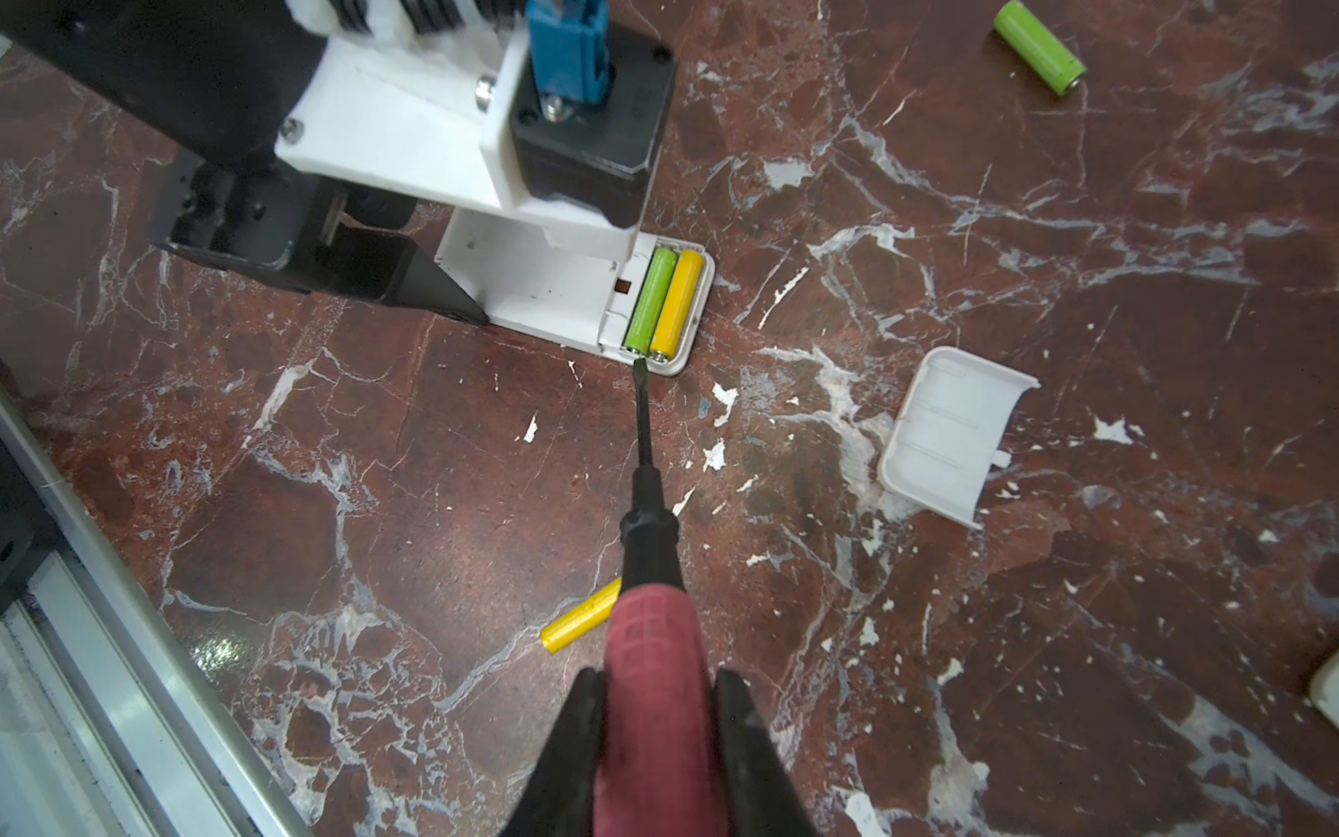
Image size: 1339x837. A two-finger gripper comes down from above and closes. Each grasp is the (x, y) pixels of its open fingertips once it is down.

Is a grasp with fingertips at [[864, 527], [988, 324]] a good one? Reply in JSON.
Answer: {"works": true}

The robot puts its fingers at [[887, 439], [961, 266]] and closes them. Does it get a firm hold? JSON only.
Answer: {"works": false, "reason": "finger_hits_object"}

